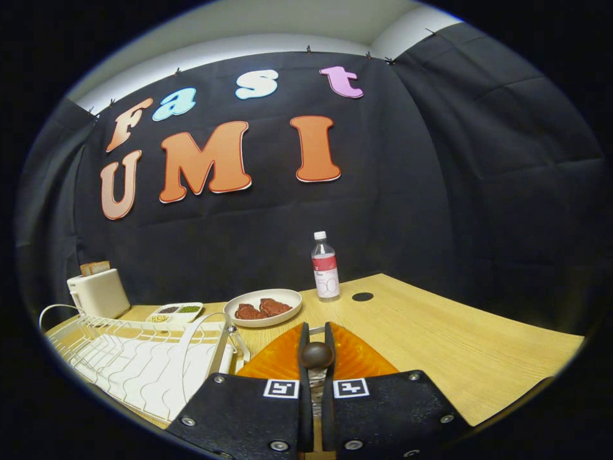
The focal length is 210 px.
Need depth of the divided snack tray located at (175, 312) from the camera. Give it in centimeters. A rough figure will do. Approximately 44 centimeters.
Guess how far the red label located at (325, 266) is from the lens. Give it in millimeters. I'd say 471 millimeters.
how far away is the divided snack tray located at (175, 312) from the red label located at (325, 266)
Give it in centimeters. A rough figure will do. It comes to 43 centimeters.
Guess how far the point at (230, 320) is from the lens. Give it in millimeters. 266 millimeters or so.
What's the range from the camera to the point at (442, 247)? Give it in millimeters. It's 674 millimeters away.
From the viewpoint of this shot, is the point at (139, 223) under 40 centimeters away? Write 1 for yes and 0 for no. 0
